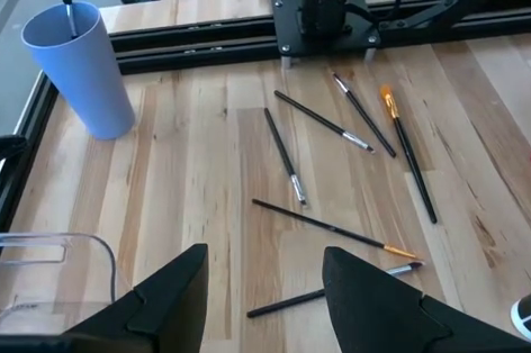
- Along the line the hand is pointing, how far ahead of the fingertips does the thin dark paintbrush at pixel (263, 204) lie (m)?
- That'd be 0.241 m.
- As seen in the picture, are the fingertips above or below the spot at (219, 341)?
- In the picture, the fingertips are above the spot at (219, 341).
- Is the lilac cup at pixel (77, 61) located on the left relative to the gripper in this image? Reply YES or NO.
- YES.
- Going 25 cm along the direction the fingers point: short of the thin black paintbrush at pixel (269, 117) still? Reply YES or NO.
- YES.
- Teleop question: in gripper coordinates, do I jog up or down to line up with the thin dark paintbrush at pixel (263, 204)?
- Move down.
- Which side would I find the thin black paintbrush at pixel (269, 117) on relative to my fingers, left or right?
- Right for the thin black paintbrush at pixel (269, 117).
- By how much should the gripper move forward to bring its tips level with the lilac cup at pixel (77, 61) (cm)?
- 26.9 cm more.
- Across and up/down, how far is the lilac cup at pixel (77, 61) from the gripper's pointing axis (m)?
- It's 0.160 m left and 0.067 m up in the gripper's frame.
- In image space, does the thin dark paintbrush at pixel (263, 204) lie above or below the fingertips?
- The thin dark paintbrush at pixel (263, 204) appears above the fingertips in the photo.
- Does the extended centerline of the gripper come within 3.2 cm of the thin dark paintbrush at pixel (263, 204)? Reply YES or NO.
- NO.
